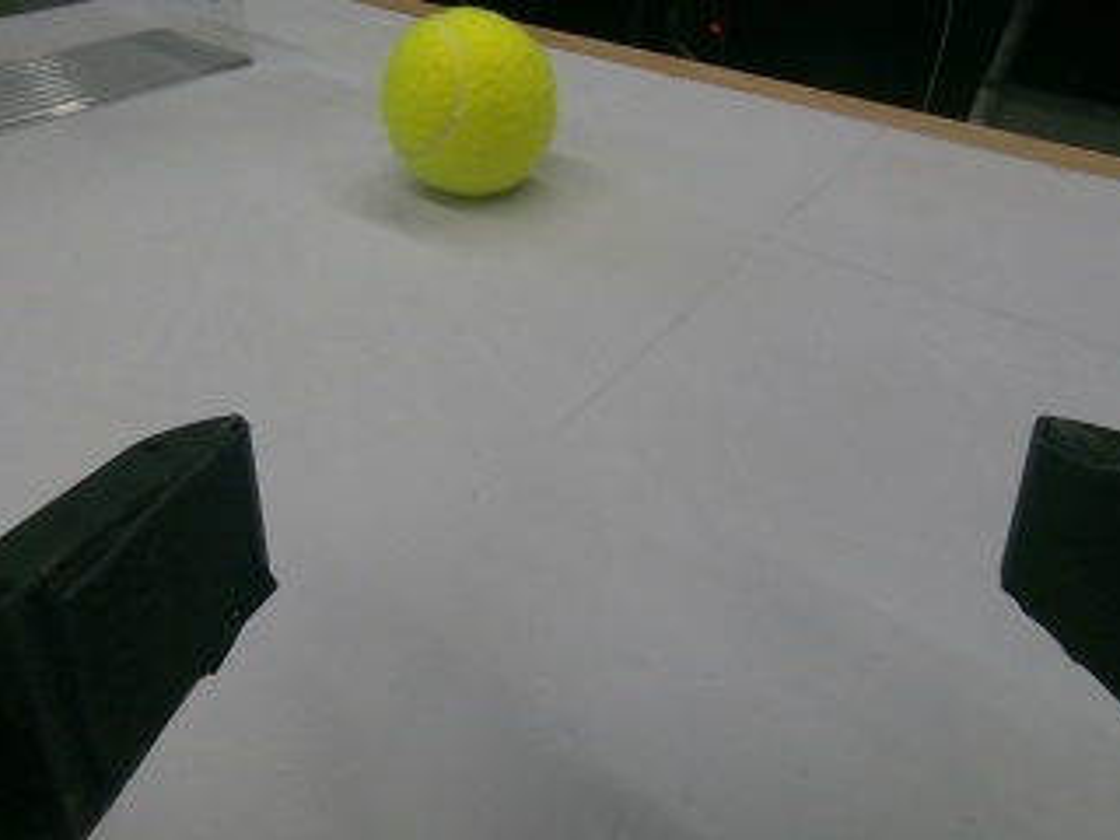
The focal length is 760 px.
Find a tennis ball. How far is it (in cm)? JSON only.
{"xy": [470, 75], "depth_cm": 25.7}
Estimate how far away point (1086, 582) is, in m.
0.081
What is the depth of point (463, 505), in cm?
17.9
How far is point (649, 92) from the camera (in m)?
0.402
